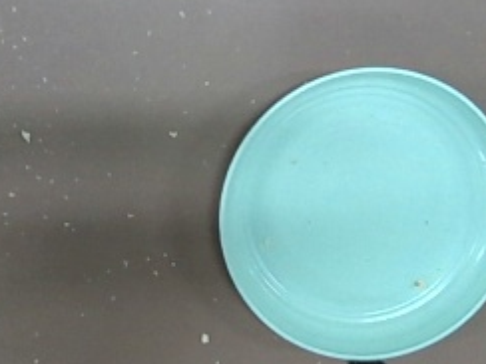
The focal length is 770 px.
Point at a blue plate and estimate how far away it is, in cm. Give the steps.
Position in the image: (369, 197)
Endpoints: (262, 320), (475, 107)
Size in pixels = sqrt((475 - 262)^2 + (320 - 107)^2) = 301 px
Physical size ≈ 19.9 cm
Depth = focal length * physical size / size in pixels = 770 * 19.9 / 301 = 50.9 cm
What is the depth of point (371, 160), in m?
0.52
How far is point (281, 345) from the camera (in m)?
0.54
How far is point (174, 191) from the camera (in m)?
0.52
